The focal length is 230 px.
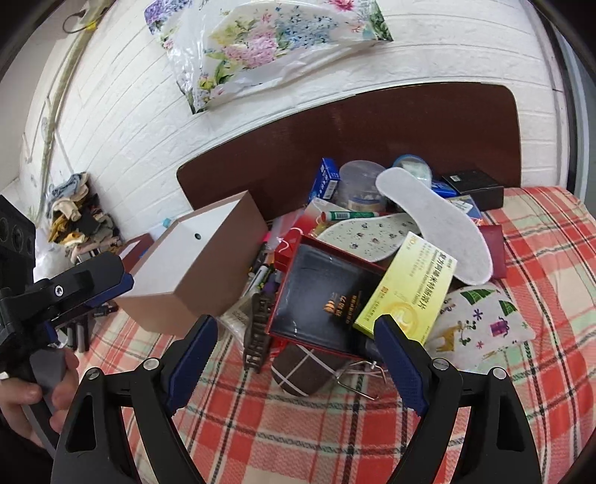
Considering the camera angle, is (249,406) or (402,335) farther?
(249,406)

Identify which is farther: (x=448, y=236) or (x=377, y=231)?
(x=377, y=231)

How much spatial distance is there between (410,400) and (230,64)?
524 mm

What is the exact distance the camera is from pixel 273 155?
0.461 m

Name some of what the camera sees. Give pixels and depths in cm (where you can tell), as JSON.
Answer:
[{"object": "red-rimmed black gift box", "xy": [324, 298], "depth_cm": 22.5}, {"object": "white insole", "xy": [436, 220], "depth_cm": 24.9}, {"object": "wire binder clip", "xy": [358, 372]}, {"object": "yellow medicine carton", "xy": [408, 289], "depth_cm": 19.2}, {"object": "plaid cloth", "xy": [283, 428], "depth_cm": 19.3}, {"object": "brown checked pouch", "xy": [304, 367], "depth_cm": 21.8}]

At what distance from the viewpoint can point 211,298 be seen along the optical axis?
333 mm

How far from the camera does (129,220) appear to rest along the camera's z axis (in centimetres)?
72.7

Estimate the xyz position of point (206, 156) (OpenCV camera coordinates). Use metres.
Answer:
(-0.221, -0.239, 0.497)

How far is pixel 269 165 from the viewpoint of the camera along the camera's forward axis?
0.478 m

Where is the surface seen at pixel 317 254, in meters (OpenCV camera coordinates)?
(0.022, 0.000, 0.236)

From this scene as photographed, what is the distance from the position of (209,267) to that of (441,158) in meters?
0.478

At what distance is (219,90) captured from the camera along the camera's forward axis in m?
0.357

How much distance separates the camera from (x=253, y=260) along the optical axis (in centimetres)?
46.2

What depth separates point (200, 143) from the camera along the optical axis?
492mm

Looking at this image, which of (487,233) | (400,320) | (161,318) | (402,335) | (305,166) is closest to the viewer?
(402,335)

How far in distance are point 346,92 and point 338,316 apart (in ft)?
1.351

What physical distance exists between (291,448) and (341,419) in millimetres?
60

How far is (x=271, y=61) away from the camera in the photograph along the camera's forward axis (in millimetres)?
313
